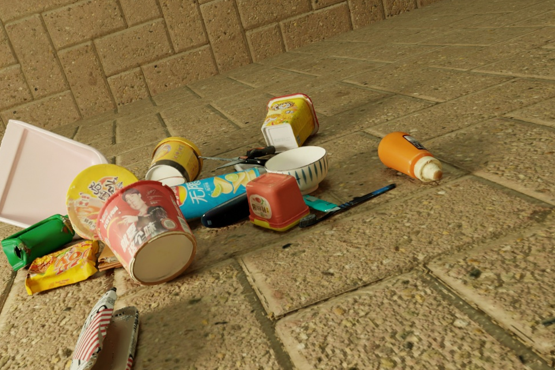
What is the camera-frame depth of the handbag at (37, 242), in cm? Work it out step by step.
Edges: (6, 256), (71, 225)
Real size parallel to the image plane ≈ 14.0 cm
Apparent size = √((71 − 6)² + (256 − 225)²) = 72 px
Focal length ≈ 530 px
Distance from the camera = focal length × real size ÷ apparent size = 530 × 14.0 ÷ 72 = 103.1 cm
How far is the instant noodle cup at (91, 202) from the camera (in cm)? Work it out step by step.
Edges: (121, 166), (76, 234)
Real size parallel to the image plane ≈ 15.0 cm
Apparent size = √((121 − 76)² + (234 − 166)²) = 82 px
Distance from the camera = focal length × real size ÷ apparent size = 530 × 15.0 ÷ 82 = 97.0 cm
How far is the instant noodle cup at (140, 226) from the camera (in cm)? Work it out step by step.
Edges: (123, 187), (168, 281)
Real size parallel to the image plane ≈ 15.9 cm
Apparent size = √((168 − 123)² + (281 − 187)²) = 104 px
Distance from the camera = focal length × real size ÷ apparent size = 530 × 15.9 ÷ 104 = 81.0 cm
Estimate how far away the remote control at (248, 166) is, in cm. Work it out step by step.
Edges: (232, 166), (264, 164)
Real size parallel to the image plane ≈ 7.0 cm
Apparent size = √((264 − 232)² + (166 − 164)²) = 32 px
Distance from the camera = focal length × real size ÷ apparent size = 530 × 7.0 ÷ 32 = 115.9 cm
